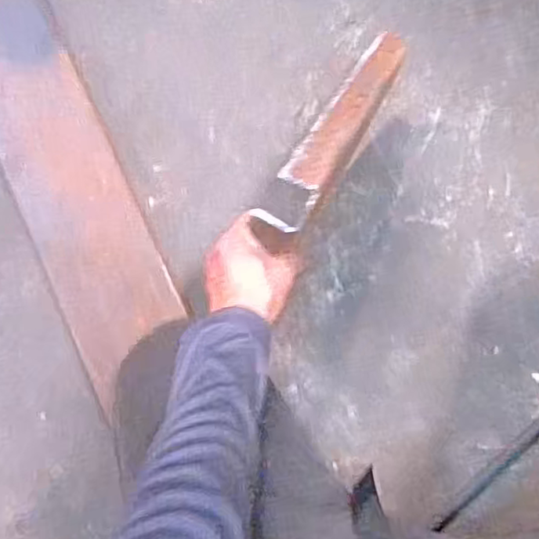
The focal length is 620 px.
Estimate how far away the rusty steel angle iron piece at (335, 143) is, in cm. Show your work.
Endpoints: (404, 47), (261, 244)
True size ≈ 25.5 cm
Size in the image = √((404 − 261)² + (244 − 47)²) = 243 px
Distance from the camera = focal length × true size ÷ size in the image = 620 × 25.5 ÷ 243 = 65.1 cm
